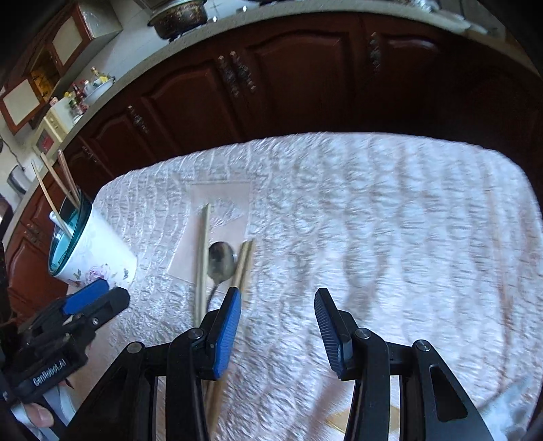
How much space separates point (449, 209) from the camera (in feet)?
0.506

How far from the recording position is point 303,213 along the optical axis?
212mm

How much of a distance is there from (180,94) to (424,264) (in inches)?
29.98

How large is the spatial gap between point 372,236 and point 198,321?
0.622 ft

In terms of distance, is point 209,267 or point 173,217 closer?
point 209,267

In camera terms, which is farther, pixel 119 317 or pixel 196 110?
pixel 196 110

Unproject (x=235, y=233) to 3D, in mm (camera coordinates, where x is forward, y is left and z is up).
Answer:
(231, 43, 9)

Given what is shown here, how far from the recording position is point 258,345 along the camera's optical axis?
0.540 feet

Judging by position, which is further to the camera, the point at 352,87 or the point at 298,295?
the point at 352,87

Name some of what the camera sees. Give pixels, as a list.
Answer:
- cooking pot [180,15]

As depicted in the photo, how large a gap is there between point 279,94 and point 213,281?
0.586 metres

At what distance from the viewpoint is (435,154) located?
161mm

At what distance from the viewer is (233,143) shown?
2.288ft

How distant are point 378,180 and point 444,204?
0.249 ft

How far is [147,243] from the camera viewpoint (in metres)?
0.275

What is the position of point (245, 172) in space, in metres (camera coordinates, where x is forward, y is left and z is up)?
(0.233, 0.033, 0.081)

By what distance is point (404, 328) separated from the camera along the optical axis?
13.6cm

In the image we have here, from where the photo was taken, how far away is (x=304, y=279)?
18.6 centimetres
